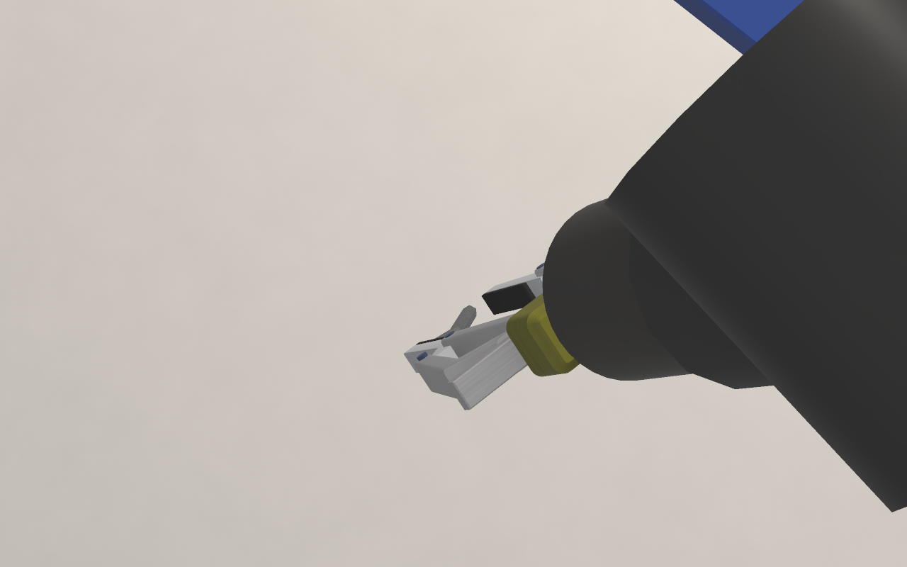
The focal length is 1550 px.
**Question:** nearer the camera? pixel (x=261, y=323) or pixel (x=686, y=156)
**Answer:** pixel (x=686, y=156)

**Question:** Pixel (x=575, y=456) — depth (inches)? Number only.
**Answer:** 61.8

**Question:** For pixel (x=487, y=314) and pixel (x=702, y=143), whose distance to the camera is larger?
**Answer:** pixel (x=487, y=314)

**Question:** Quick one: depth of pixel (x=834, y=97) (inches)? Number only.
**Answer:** 14.4

